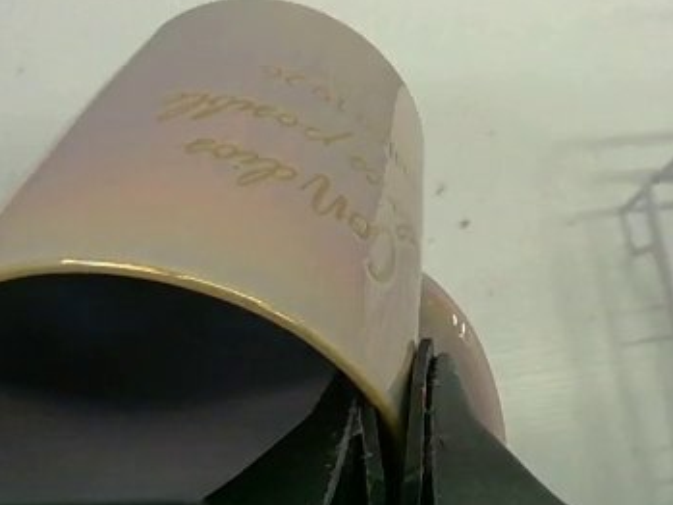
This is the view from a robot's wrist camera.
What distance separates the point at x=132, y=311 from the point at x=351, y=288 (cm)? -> About 7.1 cm
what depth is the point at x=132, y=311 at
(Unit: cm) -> About 17.2 cm
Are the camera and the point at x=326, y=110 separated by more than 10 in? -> No
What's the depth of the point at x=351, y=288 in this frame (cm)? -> About 11.9 cm
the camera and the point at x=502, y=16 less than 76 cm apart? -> Yes
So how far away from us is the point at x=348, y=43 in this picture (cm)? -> About 18.3 cm
